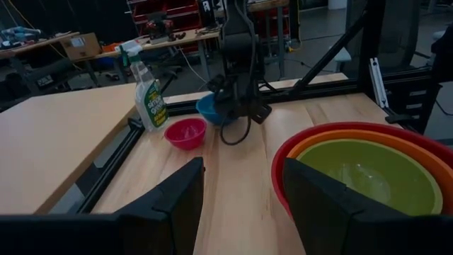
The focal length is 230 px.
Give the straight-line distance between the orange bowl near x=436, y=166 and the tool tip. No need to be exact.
344 mm
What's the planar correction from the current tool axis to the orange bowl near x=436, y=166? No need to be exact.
right: 275 mm, down: 99 mm
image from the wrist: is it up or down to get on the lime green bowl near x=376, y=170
down
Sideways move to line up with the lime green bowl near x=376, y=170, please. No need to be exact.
right: 236 mm
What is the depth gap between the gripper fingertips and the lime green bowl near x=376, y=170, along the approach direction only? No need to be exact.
237 mm
